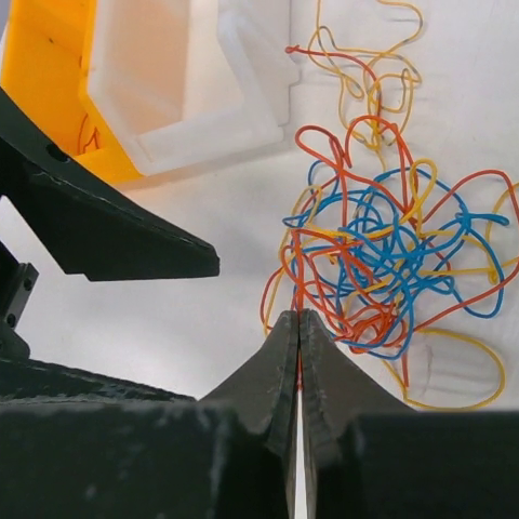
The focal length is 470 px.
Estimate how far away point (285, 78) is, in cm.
30.5
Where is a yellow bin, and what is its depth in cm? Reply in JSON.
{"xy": [50, 24], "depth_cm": 40.3}
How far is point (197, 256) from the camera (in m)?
0.217
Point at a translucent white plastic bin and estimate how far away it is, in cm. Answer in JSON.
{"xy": [194, 70], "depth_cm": 38.1}
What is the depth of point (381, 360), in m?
0.257
